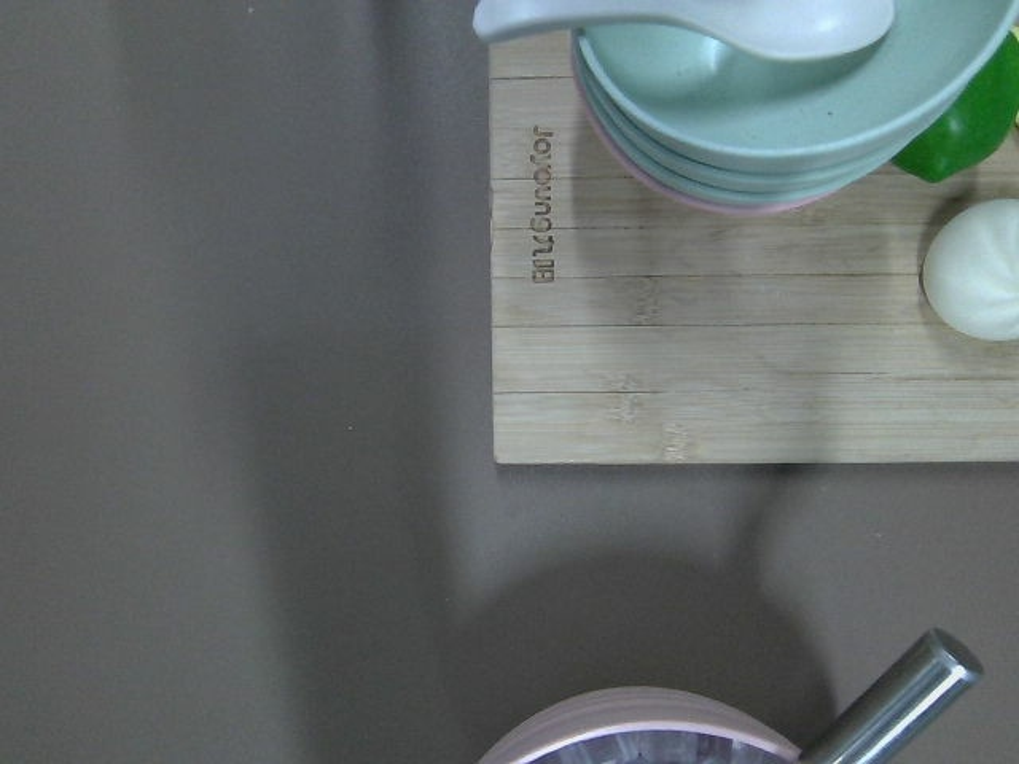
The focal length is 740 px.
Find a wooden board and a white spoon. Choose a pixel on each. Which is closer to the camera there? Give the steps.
Wooden board: pixel (674, 333), depth ≈ 33.9 cm
White spoon: pixel (787, 31), depth ≈ 26.3 cm
Depths: 26.3 < 33.9
Answer: white spoon
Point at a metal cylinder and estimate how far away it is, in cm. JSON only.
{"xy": [940, 667], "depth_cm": 22.5}
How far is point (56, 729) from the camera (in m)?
0.375
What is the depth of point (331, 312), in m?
0.355
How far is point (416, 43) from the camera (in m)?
0.346
